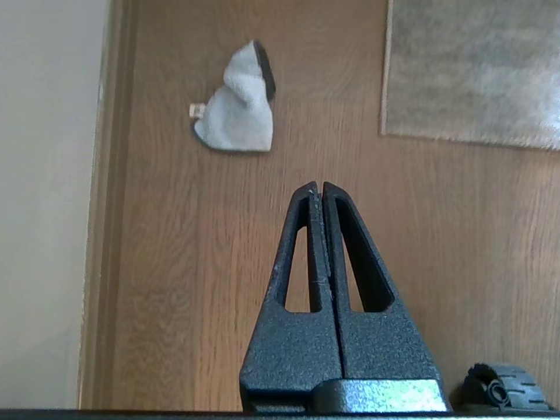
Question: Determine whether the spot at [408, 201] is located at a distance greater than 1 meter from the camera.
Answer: no

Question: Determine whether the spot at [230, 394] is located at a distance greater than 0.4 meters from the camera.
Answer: yes

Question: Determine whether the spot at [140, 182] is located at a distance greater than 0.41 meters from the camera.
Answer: yes

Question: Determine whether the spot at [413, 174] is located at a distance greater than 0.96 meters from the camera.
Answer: no

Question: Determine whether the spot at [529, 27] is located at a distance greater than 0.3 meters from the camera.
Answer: yes

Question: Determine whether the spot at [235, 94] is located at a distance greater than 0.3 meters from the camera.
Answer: yes

